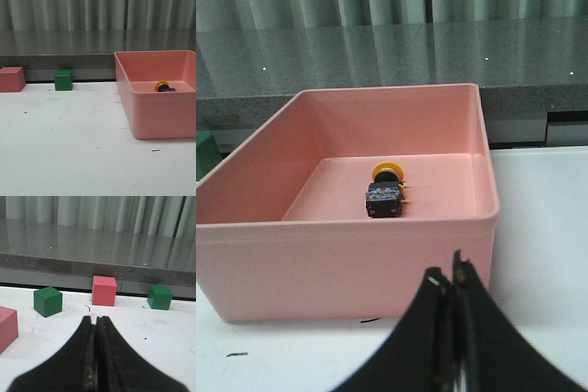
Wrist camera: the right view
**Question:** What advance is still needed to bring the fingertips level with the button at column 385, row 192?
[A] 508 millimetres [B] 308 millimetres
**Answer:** [B]

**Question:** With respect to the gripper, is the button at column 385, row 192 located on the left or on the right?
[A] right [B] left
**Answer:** [B]

